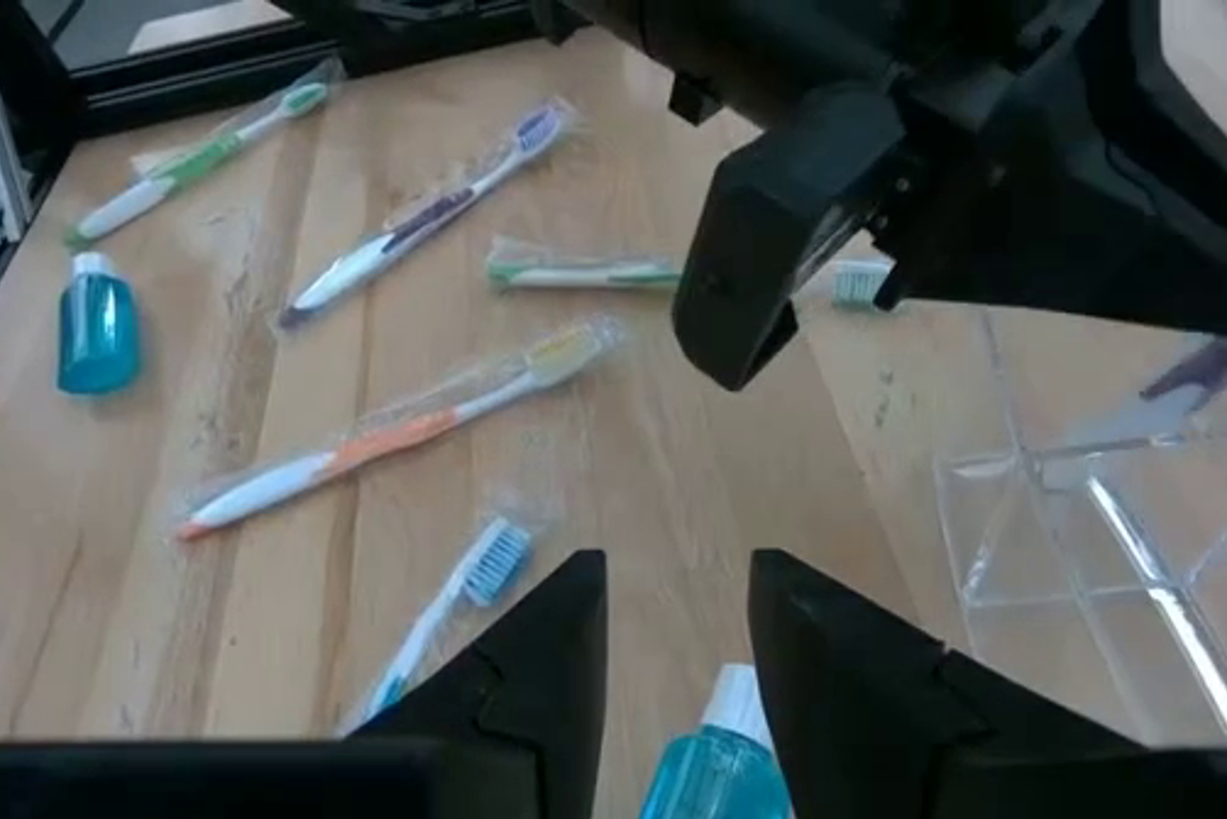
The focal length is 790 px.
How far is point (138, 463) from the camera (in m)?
0.338
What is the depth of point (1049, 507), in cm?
25.6
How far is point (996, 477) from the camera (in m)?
0.266
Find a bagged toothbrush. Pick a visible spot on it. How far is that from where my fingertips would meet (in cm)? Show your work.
Where the fingertips would meet: at (676, 577), depth ≈ 10.9 cm
Bagged toothbrush: at (543, 125), depth ≈ 42.4 cm
Ahead = object depth - fingertip depth = 42.4 - 10.9 = 31.5 cm
Right of the fingertips ≈ -4.1 cm
Down from the fingertips ≈ -19.0 cm
Distance = √(ahead² + right² + down²) = √(31.5² + (-4.1)² + (-19.0)²) = 37.0 cm
